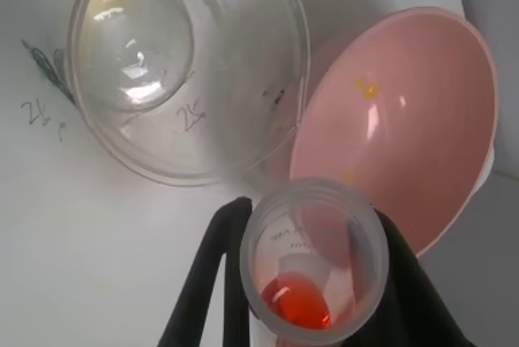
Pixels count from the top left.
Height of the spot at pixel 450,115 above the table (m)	0.050
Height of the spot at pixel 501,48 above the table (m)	0.023
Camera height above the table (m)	0.243
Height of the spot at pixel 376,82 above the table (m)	0.017
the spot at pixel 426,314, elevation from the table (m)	0.199
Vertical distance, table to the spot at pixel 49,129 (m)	0.000
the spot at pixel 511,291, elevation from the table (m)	0.045
